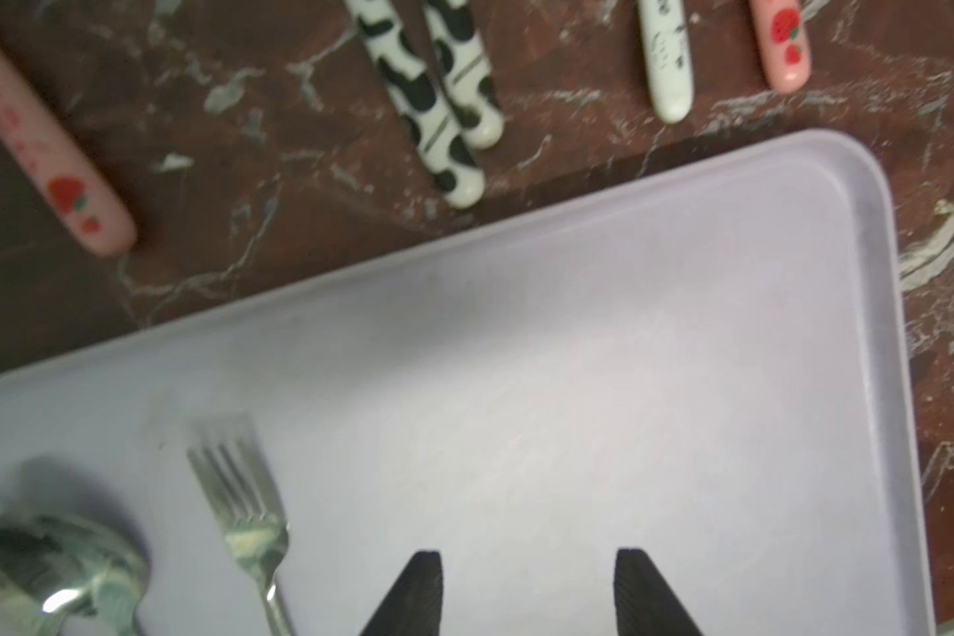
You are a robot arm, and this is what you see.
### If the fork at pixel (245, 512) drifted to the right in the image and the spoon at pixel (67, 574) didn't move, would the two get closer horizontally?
no

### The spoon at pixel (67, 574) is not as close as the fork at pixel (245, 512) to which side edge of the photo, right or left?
right

